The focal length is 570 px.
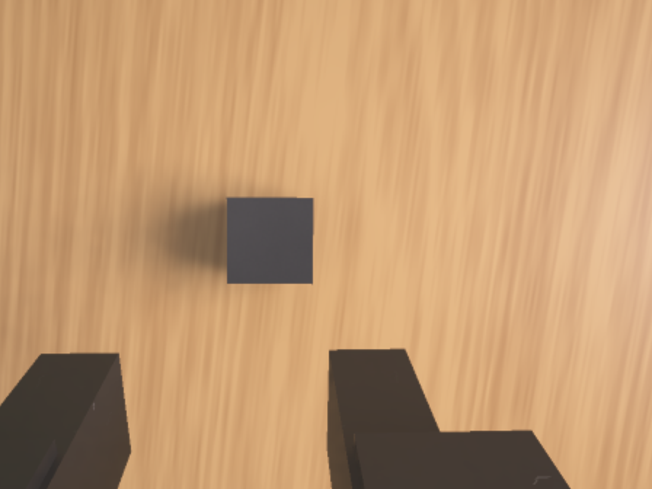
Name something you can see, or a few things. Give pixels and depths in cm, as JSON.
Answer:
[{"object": "block", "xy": [269, 240], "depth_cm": 18.5}]

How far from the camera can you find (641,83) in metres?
0.213

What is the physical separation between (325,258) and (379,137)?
48mm

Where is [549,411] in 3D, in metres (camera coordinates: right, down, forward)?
(0.084, 0.063, 0.219)

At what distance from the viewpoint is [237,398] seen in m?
0.216

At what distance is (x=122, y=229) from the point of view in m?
0.211

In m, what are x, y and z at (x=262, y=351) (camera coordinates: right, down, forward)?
(-0.024, 0.041, 0.215)

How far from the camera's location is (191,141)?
0.210 metres

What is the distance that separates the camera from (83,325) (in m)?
0.213

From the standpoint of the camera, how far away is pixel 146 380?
0.705 feet

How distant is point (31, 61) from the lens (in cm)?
20.7

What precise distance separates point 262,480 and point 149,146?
134 mm

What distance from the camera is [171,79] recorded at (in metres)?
0.209
